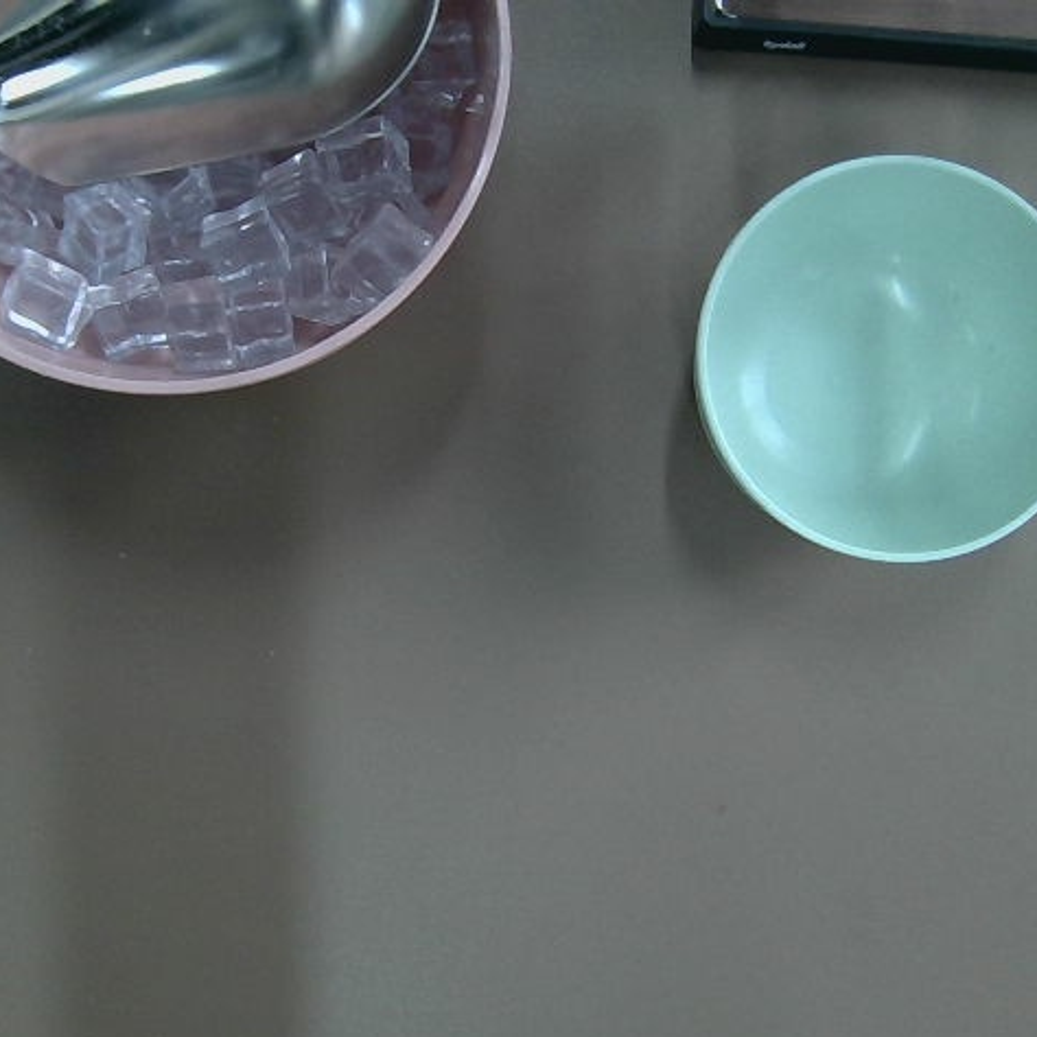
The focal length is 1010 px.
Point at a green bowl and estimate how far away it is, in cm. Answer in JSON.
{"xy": [898, 362], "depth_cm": 37.9}
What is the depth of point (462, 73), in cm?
31.8
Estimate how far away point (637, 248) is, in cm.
38.7
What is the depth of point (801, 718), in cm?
38.3
